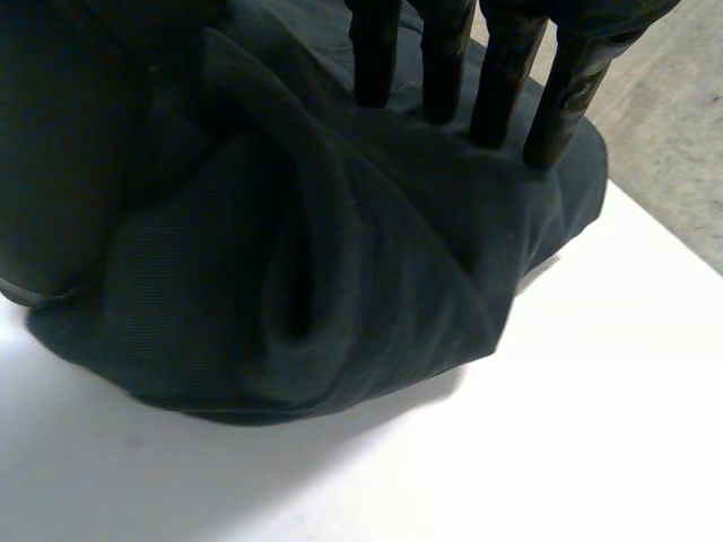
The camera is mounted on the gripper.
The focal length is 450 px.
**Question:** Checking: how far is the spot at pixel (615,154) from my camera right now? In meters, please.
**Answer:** Roughly 0.655 m

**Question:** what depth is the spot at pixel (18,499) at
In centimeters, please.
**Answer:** Roughly 15.2 cm

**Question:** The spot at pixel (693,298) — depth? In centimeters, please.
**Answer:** Roughly 40.2 cm

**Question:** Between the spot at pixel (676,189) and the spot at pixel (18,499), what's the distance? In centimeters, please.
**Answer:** Roughly 74.8 cm

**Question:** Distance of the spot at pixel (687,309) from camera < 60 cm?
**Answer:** Yep

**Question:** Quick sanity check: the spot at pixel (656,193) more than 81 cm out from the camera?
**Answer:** Nope

